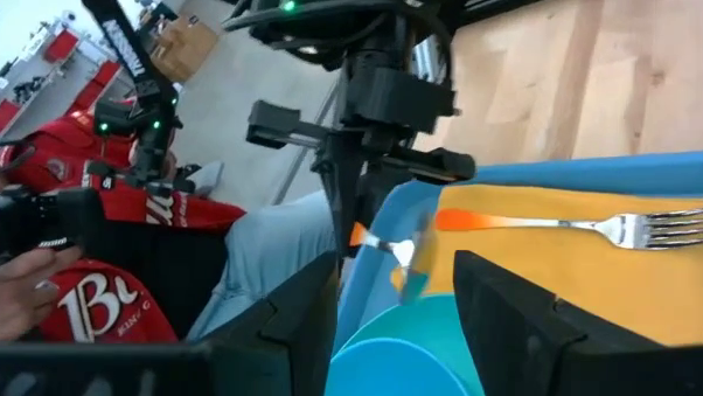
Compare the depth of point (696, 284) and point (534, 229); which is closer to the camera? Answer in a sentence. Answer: Of point (696, 284) and point (534, 229), nearest the camera position is point (696, 284).
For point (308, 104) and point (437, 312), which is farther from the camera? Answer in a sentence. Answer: Of point (308, 104) and point (437, 312), the more remote from the camera is point (308, 104).
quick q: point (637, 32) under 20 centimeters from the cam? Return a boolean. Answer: false
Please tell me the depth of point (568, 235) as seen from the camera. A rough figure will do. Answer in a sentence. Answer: In camera coordinates, point (568, 235) has a depth of 28 centimeters.
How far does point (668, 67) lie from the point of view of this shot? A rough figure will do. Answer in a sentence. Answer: Seen from the camera, point (668, 67) lies at a depth of 30 centimeters.
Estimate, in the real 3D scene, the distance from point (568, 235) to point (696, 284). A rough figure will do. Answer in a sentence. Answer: The Euclidean distance from point (568, 235) to point (696, 284) measures 8 centimeters.
